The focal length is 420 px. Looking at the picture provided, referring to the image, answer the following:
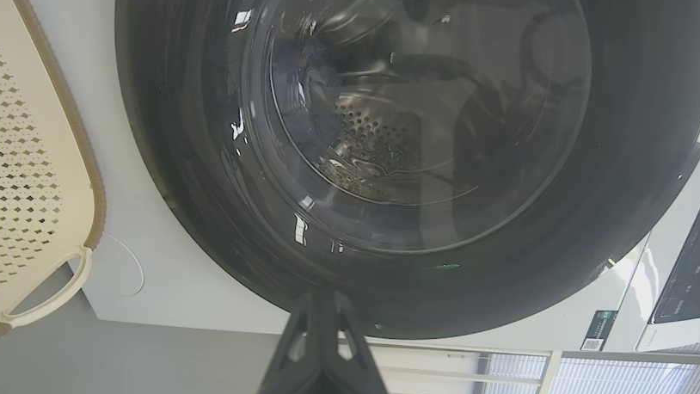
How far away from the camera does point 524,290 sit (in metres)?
0.40

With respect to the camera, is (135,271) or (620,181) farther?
(135,271)

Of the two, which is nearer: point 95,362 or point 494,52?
point 494,52

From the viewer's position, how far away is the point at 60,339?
526 mm

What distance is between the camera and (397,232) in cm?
44.0

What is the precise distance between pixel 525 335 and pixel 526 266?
123mm

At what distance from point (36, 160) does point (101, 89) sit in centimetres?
10.9

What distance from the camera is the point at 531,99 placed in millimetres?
373

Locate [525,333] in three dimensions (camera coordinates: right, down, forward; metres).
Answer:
(0.196, 0.154, 0.469)

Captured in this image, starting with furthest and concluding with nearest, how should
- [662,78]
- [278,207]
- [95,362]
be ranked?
[95,362] > [278,207] > [662,78]

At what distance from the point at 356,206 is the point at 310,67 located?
0.15 meters

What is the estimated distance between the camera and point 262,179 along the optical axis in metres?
0.41

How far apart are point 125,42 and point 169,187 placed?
0.13 metres

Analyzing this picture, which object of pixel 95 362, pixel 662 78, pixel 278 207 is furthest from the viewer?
pixel 95 362

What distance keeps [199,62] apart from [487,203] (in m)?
0.29

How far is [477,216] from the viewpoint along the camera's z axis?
0.41 metres

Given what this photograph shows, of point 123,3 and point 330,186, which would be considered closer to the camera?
point 123,3

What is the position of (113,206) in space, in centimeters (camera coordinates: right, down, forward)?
(-26.7, 1.2, 46.5)

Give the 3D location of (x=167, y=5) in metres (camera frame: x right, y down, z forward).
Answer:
(-0.139, -0.146, 0.325)

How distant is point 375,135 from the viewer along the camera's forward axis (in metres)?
0.42

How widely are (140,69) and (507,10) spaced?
0.30 meters

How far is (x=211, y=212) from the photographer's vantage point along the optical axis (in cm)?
39.6

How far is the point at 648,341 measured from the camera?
46.3 centimetres
